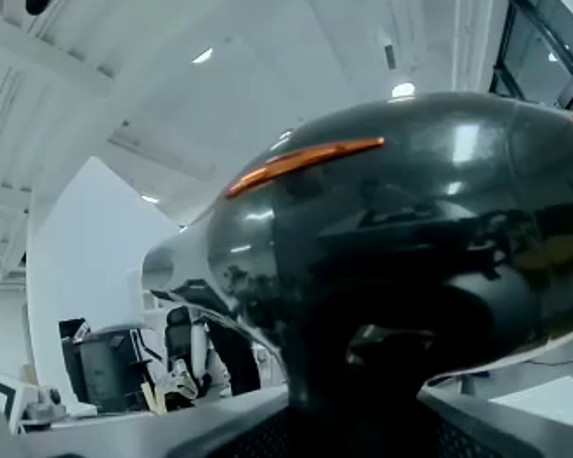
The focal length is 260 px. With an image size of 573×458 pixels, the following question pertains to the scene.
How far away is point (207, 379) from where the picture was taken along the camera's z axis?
2.145 meters

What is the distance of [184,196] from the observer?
31.236ft

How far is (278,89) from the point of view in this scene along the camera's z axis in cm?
607.6

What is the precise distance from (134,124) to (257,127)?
3127 millimetres

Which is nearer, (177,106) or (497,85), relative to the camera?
(497,85)

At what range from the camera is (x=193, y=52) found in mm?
4809

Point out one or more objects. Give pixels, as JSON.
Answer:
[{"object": "hair dryer", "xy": [424, 240]}]

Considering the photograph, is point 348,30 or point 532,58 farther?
point 348,30

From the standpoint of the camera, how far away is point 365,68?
18.186ft

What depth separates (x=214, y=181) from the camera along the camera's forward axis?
904.3 cm

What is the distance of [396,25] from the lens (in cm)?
401.2

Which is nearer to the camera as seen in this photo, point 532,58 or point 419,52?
point 532,58

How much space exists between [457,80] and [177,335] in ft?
22.321

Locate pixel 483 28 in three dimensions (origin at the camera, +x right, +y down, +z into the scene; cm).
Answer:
(313.9, -371.2, 309.6)

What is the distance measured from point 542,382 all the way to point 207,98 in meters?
7.310

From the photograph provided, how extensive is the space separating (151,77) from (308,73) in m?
3.402

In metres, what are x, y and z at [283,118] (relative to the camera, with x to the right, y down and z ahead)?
(-0.151, -3.021, 7.022)

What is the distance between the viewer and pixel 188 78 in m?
5.362
